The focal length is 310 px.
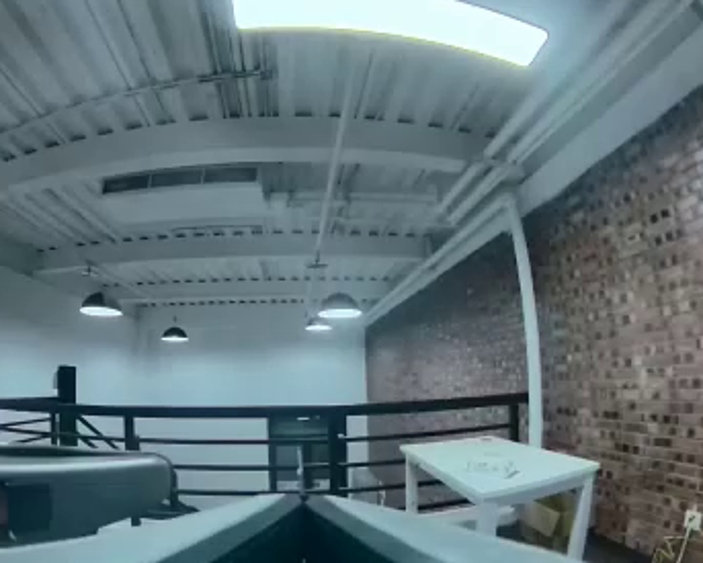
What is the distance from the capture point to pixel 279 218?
3561mm

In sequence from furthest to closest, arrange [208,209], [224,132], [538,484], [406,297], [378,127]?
[406,297]
[208,209]
[378,127]
[224,132]
[538,484]

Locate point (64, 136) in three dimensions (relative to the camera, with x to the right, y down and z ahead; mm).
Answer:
(-2147, -1265, 1781)

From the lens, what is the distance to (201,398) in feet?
16.73

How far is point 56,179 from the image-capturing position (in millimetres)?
1778

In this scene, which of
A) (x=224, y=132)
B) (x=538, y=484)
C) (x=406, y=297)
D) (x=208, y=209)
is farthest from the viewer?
(x=406, y=297)

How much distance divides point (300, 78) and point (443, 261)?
263.2cm

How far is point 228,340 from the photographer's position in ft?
18.36

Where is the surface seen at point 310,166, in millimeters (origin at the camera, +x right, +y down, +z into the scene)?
(-350, -1044, 2783)

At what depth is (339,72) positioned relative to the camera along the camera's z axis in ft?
6.29

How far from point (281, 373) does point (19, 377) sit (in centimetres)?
434.2

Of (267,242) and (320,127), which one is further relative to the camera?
(267,242)

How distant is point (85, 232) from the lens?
3.06 metres

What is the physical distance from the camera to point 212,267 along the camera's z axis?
465.0cm

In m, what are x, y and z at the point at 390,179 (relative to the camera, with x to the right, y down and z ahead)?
(0.384, -0.994, 3.044)

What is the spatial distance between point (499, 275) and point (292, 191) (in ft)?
6.77

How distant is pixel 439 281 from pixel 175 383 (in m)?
4.97

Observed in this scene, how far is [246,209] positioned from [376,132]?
1271 mm

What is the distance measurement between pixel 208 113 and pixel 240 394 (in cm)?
480.0

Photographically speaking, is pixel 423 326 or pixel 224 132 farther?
pixel 423 326

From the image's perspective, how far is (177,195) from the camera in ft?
7.64

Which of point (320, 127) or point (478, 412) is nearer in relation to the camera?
point (320, 127)

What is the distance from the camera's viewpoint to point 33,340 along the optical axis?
2.98m
